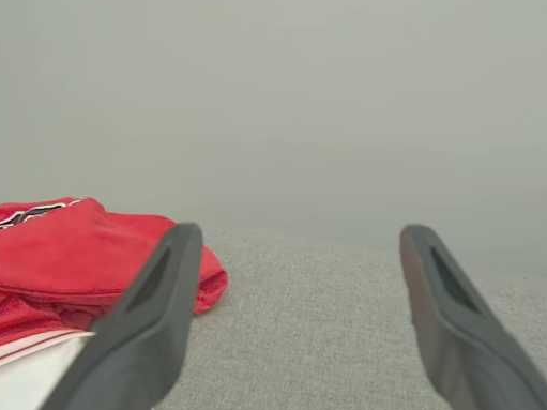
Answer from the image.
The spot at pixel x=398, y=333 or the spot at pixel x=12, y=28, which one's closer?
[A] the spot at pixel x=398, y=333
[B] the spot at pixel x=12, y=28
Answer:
A
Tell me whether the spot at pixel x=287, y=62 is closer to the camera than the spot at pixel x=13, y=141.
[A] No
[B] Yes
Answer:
B
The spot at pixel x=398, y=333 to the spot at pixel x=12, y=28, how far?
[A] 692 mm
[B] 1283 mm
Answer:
A
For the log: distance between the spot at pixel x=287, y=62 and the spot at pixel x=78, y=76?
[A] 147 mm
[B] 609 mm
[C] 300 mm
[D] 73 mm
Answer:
C
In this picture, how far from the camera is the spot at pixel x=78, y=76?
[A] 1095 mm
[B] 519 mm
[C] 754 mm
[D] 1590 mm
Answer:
C
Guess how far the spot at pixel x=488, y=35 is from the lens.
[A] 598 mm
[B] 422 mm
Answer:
A
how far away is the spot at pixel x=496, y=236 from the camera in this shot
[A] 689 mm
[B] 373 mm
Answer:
A
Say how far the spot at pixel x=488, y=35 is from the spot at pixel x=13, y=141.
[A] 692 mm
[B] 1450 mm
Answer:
A
